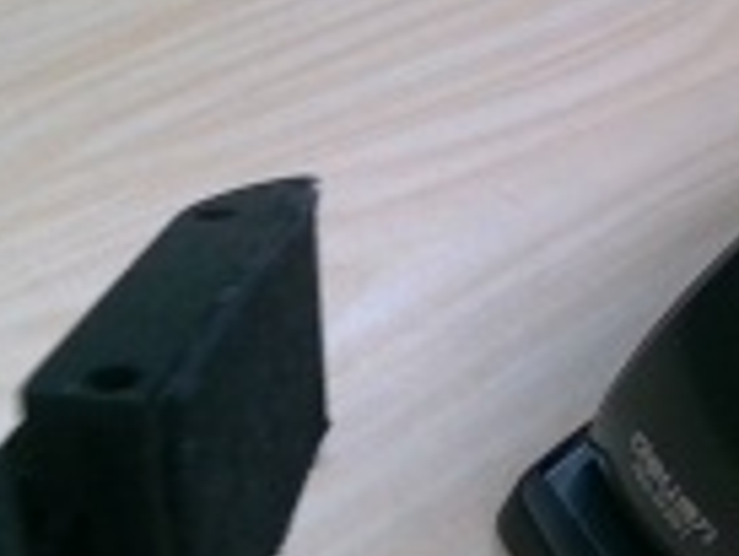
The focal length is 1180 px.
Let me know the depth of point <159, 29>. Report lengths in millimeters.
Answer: around 287 millimeters
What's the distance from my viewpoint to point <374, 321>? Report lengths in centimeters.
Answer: around 24.7 centimeters
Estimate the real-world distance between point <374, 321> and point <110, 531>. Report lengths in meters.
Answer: around 0.171 meters
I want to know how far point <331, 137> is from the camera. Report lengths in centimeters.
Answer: around 27.4 centimeters
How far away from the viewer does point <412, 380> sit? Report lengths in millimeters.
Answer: around 241 millimeters
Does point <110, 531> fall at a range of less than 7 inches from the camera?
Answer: yes
